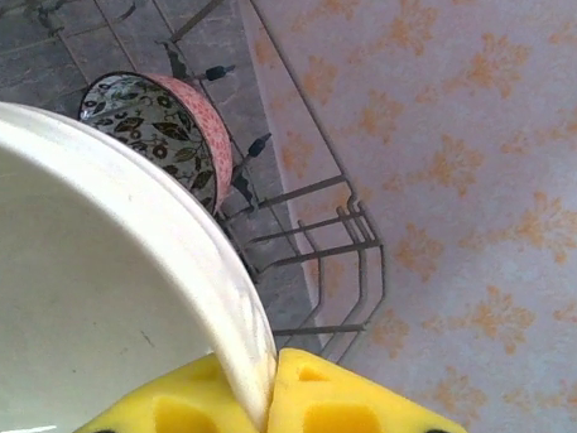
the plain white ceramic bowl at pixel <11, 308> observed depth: 12.3 centimetres
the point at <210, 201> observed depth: 31.1 centimetres
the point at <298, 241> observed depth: 52.3 centimetres
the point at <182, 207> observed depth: 8.3 centimetres
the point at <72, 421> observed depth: 13.0 centimetres
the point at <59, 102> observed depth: 37.2 centimetres
